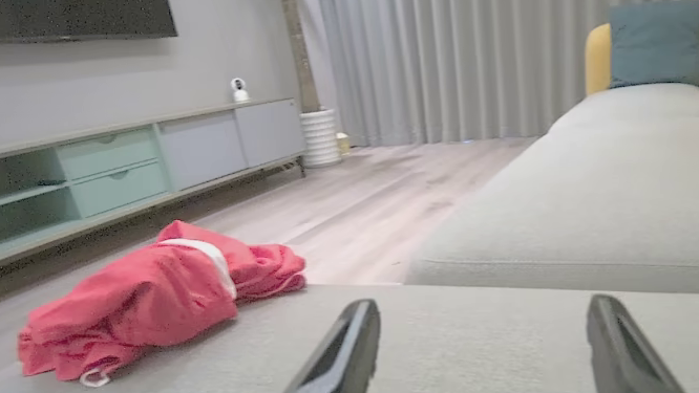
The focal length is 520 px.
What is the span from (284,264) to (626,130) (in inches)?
39.48

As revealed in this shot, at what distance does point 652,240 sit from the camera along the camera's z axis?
572mm

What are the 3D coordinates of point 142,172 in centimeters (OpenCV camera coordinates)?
(-88.3, -9.0, 256.8)

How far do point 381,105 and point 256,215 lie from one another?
193.2cm

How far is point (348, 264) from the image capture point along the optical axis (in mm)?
1761

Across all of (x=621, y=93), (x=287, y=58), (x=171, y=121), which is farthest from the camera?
(x=287, y=58)

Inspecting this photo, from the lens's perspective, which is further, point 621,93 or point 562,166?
point 621,93

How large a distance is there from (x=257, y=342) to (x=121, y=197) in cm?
219.8

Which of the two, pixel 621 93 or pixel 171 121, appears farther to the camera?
pixel 171 121

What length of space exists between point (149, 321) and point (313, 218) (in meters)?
2.005

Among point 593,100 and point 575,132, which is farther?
point 593,100

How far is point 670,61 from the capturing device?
2317 mm

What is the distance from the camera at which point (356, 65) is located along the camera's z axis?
14.211 feet

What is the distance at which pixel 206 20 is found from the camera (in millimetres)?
3391

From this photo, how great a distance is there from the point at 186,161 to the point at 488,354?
257.9 cm

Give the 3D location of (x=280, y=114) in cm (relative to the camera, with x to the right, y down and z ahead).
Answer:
(-38.2, -47.0, 333.6)

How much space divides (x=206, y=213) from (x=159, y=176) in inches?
14.23

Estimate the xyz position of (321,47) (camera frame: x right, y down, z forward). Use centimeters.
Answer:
(-18.2, -111.6, 428.3)

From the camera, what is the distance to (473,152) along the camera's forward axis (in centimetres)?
347.6

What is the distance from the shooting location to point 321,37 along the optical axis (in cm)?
429.9

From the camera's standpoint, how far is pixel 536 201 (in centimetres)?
75.5

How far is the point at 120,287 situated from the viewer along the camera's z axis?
45.3cm

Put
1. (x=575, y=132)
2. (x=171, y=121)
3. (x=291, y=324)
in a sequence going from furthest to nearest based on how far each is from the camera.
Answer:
1. (x=171, y=121)
2. (x=575, y=132)
3. (x=291, y=324)
